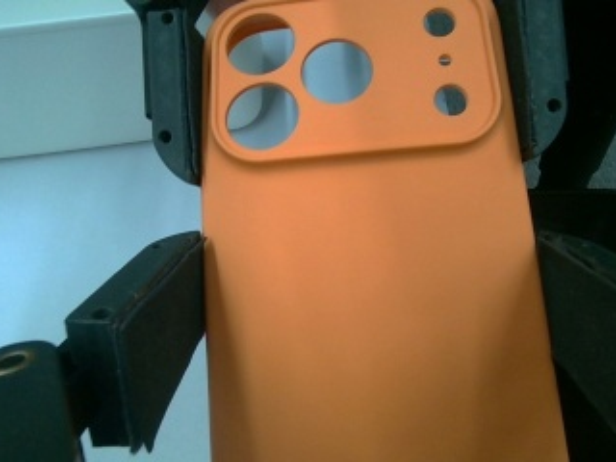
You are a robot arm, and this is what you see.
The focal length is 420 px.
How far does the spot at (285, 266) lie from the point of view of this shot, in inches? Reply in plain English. It's 4 inches away.
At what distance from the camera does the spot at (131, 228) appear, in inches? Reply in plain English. It's 10 inches away.
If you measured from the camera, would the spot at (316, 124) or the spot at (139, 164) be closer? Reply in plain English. Closer: the spot at (316, 124)
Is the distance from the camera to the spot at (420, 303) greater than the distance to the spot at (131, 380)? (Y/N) Y.
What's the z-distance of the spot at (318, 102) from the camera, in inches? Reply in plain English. Roughly 4 inches.
